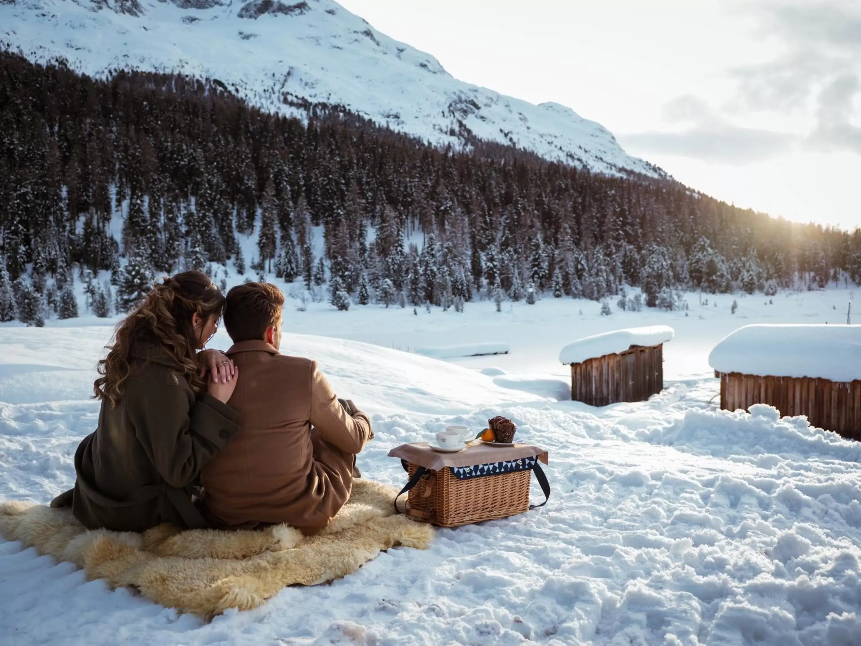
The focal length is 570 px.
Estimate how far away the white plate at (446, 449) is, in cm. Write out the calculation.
Endpoints: (428, 445), (466, 446)
Actual size: about 25.7 cm
Size in pixels = sqrt((466 - 428)^2 + (446 - 445)^2) = 38 px
Distance = focal length * actual size / size in pixels = 570 * 25.7 / 38 = 385.5 cm
